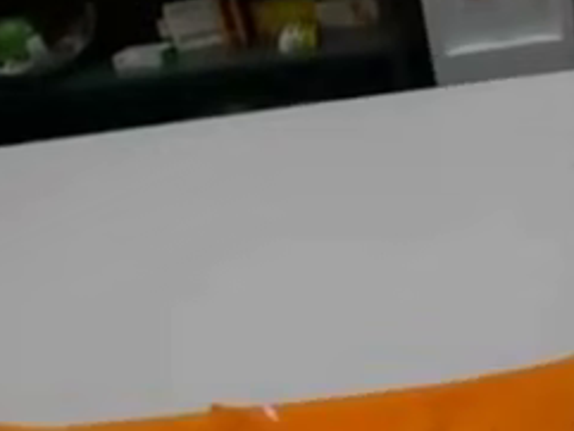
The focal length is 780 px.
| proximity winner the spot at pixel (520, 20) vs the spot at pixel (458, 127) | spot at pixel (458, 127) |
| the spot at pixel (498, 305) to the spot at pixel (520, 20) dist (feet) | 4.2 |
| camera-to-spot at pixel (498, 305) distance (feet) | 1.3 |
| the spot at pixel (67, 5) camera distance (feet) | 7.2 |
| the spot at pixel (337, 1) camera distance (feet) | 6.2 |
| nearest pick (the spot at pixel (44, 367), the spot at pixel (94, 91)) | spot at pixel (44, 367) |
